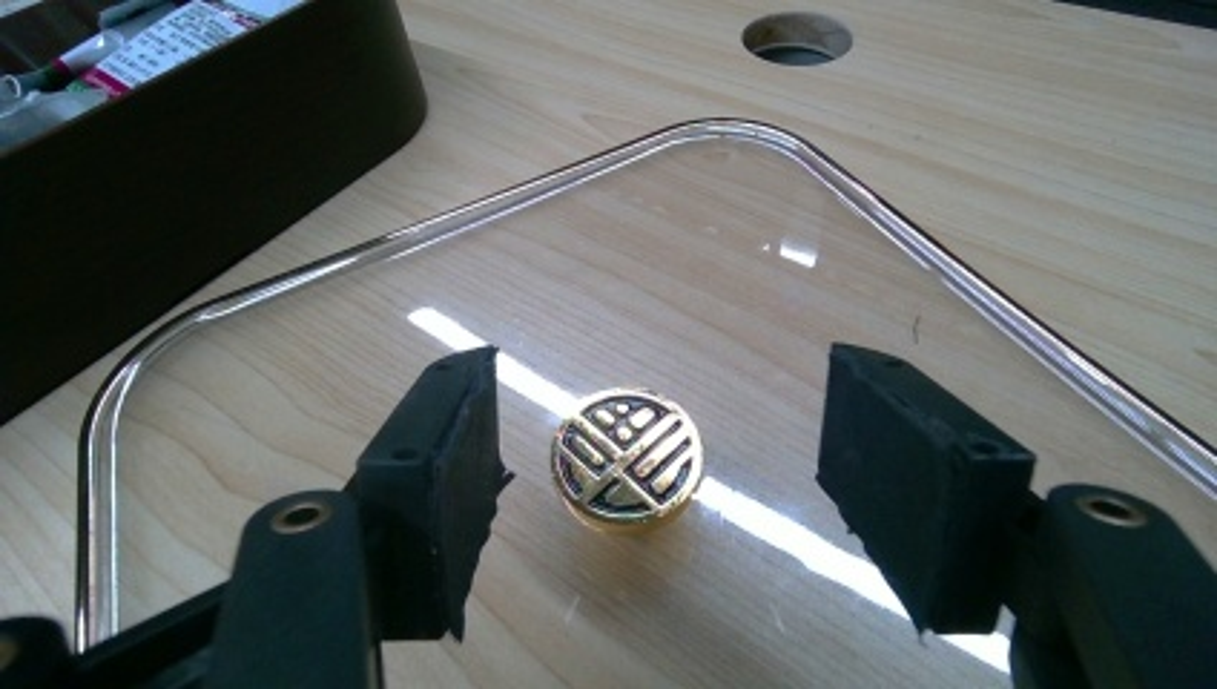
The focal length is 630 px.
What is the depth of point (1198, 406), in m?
0.162
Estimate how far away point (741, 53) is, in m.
0.283
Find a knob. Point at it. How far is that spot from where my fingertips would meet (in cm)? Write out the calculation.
Where the fingertips would meet: pixel (656, 380), depth ≈ 11.2 cm
Knob: pixel (627, 457), depth ≈ 13.2 cm
Ahead = object depth − fingertip depth = 13.2 − 11.2 = 2.0 cm
Right of the fingertips ≈ -0.5 cm
Down from the fingertips ≈ 1.8 cm
Straight-line distance = √(ahead² + right² + down²) = √(2.0² + (-0.5)² + 1.8²) = 2.7 cm
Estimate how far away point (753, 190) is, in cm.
22.5
